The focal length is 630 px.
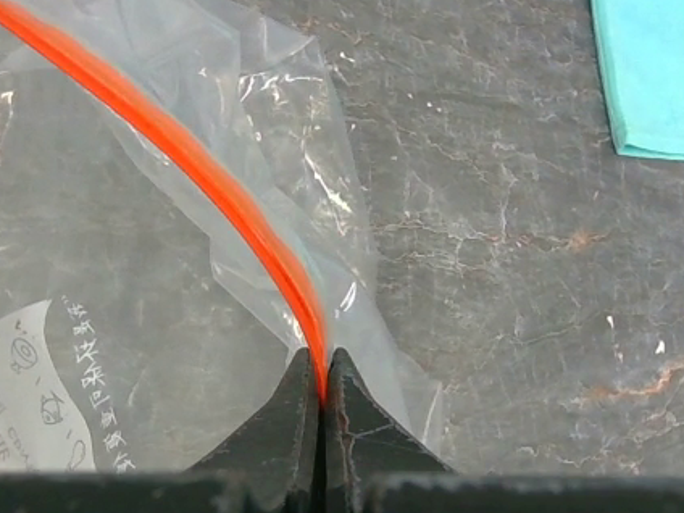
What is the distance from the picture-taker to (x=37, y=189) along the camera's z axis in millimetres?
289

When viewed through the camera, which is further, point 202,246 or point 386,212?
point 386,212

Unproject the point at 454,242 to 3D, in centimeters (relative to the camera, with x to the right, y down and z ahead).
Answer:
(6.6, -0.8, 37.7)

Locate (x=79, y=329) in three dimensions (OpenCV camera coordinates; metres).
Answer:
(-0.120, 0.034, 0.284)

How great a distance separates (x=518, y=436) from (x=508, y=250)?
0.368ft

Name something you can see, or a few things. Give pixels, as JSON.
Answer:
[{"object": "clear zip-top bag", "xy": [58, 284]}]

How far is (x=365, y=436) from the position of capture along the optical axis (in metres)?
0.091

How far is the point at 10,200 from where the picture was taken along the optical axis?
0.283 m

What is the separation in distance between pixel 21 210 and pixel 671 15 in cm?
47.7

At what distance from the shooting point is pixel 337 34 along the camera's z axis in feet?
1.217

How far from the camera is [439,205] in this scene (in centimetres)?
37.7

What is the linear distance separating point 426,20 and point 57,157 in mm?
236

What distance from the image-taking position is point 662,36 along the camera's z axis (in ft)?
1.579

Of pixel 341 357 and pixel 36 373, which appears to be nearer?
pixel 341 357

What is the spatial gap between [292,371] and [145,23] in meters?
0.262

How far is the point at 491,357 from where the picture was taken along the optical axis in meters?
0.372

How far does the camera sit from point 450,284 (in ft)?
1.214
